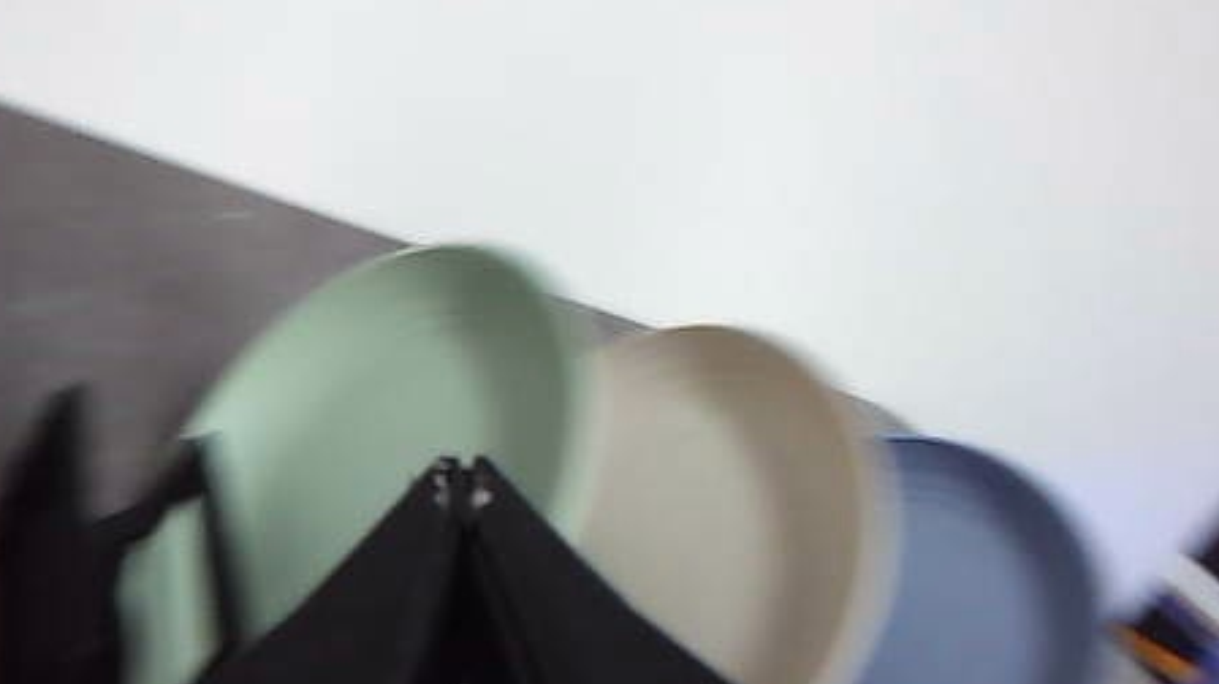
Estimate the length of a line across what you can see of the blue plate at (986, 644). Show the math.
Real size ≈ 8.6 cm
Edges: (899, 584), (1097, 616)
Apparent size = √((1097 - 899)² + (616 - 584)²) = 201 px
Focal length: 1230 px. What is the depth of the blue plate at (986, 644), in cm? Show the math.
Depth = focal length × real size / apparent size = 1230 × 8.6 / 201 = 52.6 cm
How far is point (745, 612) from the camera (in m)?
0.457
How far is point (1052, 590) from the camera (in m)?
0.551
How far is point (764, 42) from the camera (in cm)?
92.2
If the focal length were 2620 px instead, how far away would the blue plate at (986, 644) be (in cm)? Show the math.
Depth = focal length × real size / apparent size = 2620 × 8.6 / 201 = 112.1 cm
